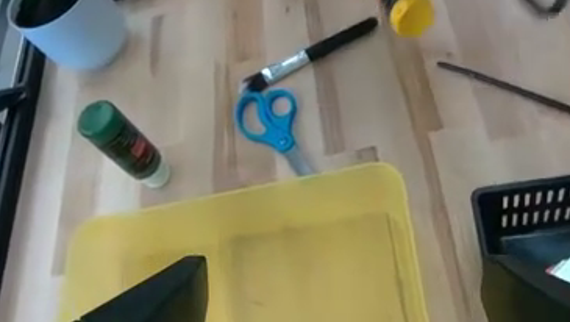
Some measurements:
1. Range to the point at 331,316, in cm?
36.4
2. Who's farther from the camera here, the yellow tray at 264,289 or the point at 92,53?
point at 92,53
3. Let me know the depth of the yellow cap at 403,14. (Unit: cm)
39.1
4. The point at 128,124 or the point at 349,50: which one is farther away from the camera?
point at 349,50
5. Is the camera more than 70 cm away from the point at 455,244? Return a boolean.
False
6. Find the distance between the point at 272,146 and the camera. (Unit: cm)
45.0
